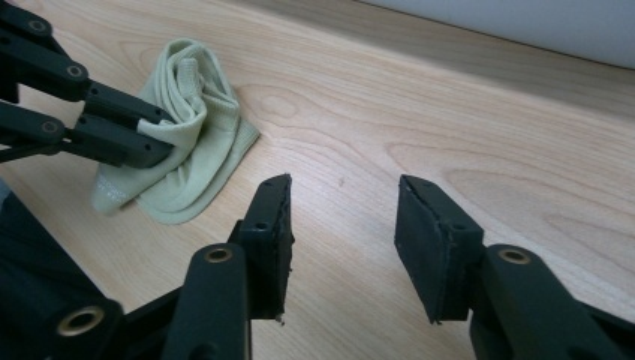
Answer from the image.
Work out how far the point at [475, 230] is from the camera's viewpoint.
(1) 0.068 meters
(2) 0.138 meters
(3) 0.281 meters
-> 1
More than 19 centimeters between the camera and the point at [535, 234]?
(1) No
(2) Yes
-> 1
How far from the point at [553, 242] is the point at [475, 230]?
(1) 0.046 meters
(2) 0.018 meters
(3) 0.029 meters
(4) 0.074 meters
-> 4
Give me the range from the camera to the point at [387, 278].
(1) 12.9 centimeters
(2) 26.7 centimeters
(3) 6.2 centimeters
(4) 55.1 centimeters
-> 1
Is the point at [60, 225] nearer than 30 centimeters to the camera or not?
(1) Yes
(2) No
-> 1
